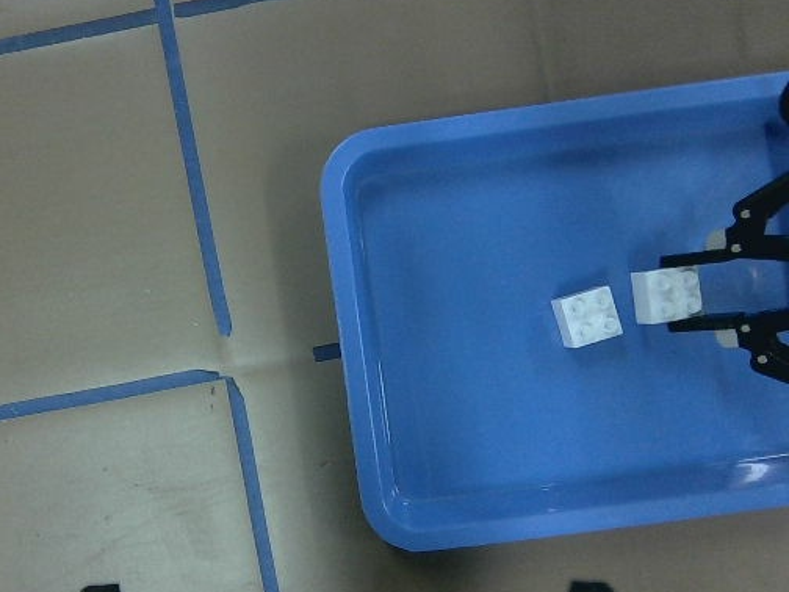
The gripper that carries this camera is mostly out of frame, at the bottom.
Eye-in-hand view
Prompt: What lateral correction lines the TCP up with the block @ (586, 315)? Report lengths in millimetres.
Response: 170 millimetres to the right

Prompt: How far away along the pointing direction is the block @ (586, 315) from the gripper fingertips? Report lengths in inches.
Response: 12.0 inches

